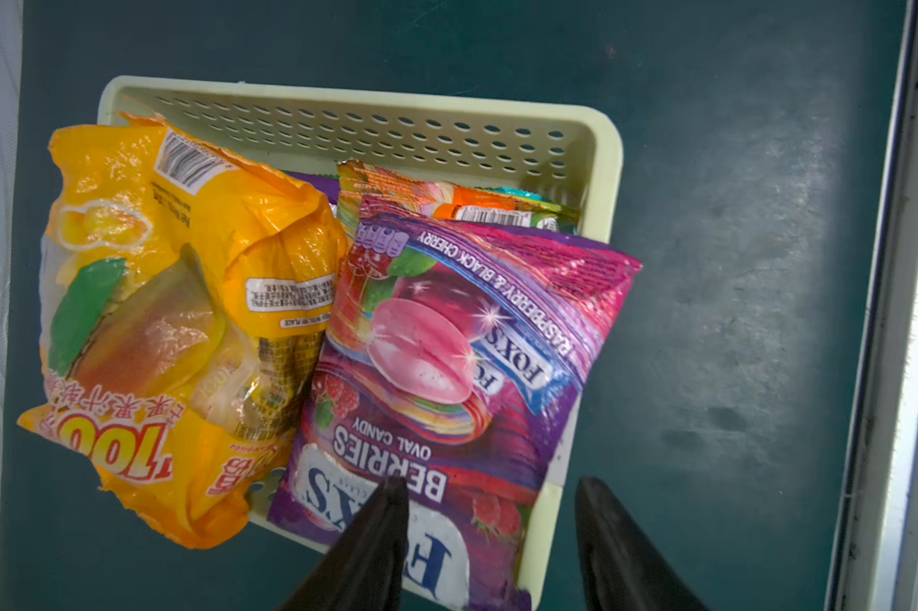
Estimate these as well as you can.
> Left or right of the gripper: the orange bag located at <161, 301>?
Left.
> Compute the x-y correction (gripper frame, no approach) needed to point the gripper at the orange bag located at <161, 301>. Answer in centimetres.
Left 14.2 cm, up 2.0 cm.
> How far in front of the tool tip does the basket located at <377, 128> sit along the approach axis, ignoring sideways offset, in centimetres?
13.2 cm.
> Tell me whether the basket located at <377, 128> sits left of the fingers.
Yes.
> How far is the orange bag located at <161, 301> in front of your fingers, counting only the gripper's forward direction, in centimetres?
7.1 cm.
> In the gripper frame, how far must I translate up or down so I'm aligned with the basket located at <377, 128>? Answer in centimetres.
Up 8.1 cm.
